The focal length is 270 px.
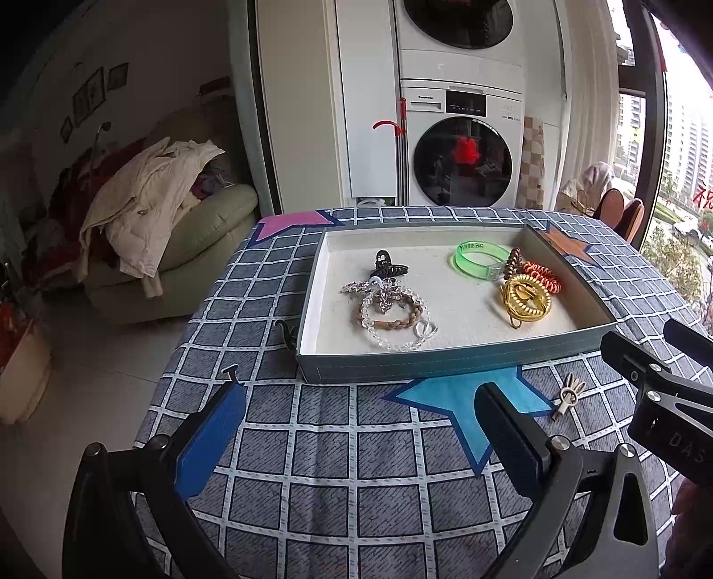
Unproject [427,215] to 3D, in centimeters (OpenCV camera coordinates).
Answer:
(11.6, -15.4, 44.6)

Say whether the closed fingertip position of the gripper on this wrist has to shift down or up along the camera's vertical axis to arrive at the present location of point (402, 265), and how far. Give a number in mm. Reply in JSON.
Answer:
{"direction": "up", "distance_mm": 78}

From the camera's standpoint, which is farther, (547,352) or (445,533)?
(547,352)

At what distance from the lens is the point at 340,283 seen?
1.002 feet

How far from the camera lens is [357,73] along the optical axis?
925 millimetres

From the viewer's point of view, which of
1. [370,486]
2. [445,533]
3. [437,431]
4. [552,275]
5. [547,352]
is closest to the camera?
[445,533]

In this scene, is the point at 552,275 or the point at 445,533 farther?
the point at 552,275

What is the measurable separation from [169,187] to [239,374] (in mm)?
938

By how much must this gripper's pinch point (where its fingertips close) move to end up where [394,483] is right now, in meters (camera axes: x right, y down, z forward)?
(0.022, 0.076, 0.014)

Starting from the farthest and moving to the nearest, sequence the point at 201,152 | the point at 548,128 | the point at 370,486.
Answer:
the point at 548,128 → the point at 201,152 → the point at 370,486

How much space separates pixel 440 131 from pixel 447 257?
41.48 inches

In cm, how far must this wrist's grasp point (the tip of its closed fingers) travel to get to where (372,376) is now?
7.3

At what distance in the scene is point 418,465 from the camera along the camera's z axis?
153 millimetres

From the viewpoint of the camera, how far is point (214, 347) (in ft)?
0.816

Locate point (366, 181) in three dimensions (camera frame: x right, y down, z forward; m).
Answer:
(0.033, -0.622, 1.287)

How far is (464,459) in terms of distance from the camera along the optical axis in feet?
0.494

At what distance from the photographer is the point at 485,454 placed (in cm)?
15.1

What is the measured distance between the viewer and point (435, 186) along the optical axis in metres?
1.218

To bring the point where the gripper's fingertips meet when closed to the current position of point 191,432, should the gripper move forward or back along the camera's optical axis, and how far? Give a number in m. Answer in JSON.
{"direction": "back", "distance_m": 0.063}

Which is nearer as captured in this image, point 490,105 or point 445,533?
point 445,533

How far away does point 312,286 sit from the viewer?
257mm

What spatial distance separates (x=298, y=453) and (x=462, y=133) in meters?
1.347

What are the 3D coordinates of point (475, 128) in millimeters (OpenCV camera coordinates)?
(537, -816, 1005)

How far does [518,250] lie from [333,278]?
0.723ft

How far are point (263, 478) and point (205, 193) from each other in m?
1.091

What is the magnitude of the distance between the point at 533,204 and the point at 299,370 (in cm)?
155.2

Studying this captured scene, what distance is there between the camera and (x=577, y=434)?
0.468 ft
